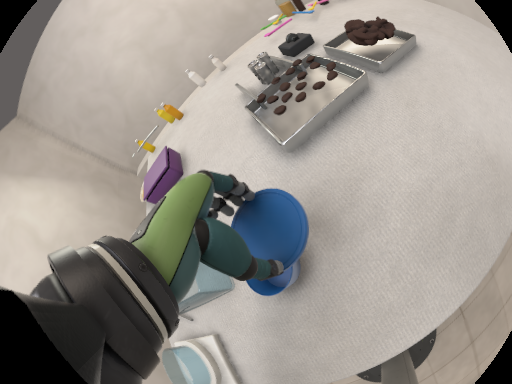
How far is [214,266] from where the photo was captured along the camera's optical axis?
9.9 centimetres

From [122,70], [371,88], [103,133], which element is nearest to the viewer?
[371,88]

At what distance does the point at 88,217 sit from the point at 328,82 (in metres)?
2.087

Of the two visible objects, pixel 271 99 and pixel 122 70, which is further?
pixel 122 70

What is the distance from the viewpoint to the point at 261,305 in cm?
32.2

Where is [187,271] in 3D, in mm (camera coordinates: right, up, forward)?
(-32, -38, 73)

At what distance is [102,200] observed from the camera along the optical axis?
4.646 ft

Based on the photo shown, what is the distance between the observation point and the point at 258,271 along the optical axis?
0.125 metres

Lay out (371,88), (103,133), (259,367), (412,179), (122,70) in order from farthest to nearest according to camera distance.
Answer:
(103,133) → (122,70) → (371,88) → (259,367) → (412,179)

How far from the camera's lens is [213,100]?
30.31 inches

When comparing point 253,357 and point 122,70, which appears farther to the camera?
point 122,70

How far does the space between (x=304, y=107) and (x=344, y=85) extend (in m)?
0.133

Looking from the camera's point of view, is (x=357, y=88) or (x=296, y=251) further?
(x=357, y=88)

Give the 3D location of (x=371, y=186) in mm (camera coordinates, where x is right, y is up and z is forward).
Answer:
(215, 10, 277)

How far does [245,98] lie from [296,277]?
2.022ft

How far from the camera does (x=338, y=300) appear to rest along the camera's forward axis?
0.803 ft

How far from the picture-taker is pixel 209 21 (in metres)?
1.162

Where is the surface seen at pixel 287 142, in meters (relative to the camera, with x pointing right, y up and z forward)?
(0.069, 0.108, 0.370)

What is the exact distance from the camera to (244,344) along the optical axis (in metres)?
0.303

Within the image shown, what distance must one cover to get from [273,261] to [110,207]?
2.098m

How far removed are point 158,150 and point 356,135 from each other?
1114 millimetres

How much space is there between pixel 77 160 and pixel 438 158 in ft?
9.065

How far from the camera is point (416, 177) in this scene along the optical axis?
0.226 metres
